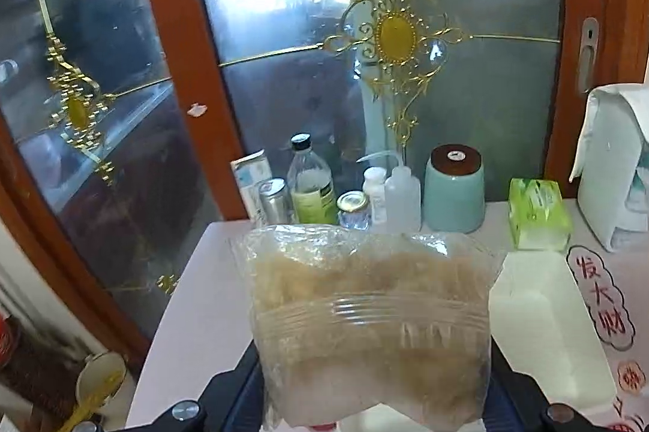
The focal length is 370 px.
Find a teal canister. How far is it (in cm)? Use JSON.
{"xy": [455, 168], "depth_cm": 57.9}
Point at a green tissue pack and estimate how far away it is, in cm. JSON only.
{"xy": [535, 204], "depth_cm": 58.6}
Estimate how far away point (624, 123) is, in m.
0.44
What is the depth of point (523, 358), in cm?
46.2
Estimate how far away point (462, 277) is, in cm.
8.7
